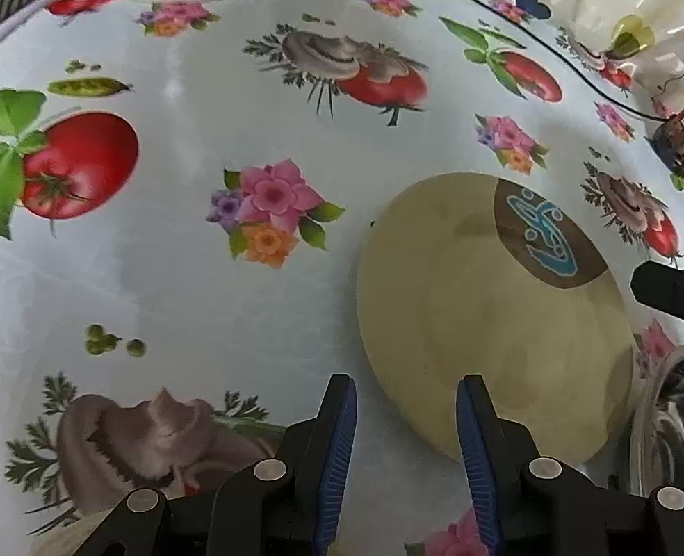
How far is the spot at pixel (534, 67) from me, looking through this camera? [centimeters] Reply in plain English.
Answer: The spot at pixel (534, 67) lies at roughly 33.3 cm from the camera.
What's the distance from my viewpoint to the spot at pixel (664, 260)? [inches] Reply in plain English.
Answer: In camera coordinates, the spot at pixel (664, 260) has a depth of 10.2 in.
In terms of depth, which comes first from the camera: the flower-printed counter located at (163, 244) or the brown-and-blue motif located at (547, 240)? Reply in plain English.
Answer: In the comparison between the flower-printed counter located at (163, 244) and the brown-and-blue motif located at (547, 240), the closer to the camera is the flower-printed counter.
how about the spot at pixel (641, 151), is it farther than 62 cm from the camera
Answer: No
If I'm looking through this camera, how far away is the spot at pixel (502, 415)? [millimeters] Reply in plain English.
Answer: The camera sees the spot at pixel (502, 415) at a depth of 165 mm.
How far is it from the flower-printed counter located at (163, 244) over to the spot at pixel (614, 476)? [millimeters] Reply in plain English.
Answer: Straight-line distance, the flower-printed counter located at (163, 244) to the spot at pixel (614, 476): 242 mm.
